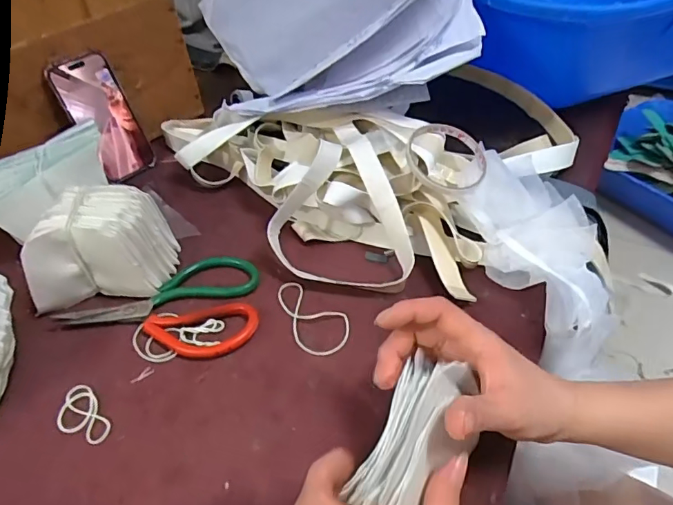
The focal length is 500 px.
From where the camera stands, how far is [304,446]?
1.223 feet

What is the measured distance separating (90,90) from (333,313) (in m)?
0.400

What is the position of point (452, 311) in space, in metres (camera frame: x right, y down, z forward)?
(0.076, 0.039, 0.325)

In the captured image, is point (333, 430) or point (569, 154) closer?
point (333, 430)

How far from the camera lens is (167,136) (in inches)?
26.43

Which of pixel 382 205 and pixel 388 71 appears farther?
pixel 388 71

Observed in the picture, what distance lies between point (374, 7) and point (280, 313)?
40.4 centimetres

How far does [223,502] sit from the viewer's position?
351 millimetres

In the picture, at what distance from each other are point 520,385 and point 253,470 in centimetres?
19.9

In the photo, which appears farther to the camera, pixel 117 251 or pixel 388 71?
pixel 388 71

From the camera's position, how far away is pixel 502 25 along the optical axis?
55.7cm

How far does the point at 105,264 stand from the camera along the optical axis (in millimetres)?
461

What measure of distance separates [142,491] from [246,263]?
8.81 inches

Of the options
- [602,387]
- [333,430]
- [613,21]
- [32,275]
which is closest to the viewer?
[602,387]

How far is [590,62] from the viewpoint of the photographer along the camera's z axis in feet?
1.980

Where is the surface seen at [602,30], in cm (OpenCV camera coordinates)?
(29.2, -24.2, 53.9)

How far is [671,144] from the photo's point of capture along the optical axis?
143.4 centimetres

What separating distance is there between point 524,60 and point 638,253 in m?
1.021

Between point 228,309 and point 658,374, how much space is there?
1.114 metres

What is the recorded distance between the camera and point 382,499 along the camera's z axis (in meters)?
0.264

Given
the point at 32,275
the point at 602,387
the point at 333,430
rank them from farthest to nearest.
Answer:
the point at 32,275 > the point at 333,430 > the point at 602,387

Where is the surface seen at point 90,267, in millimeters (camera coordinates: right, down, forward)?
(-229, 14, 470)

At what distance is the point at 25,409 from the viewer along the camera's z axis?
0.413 metres
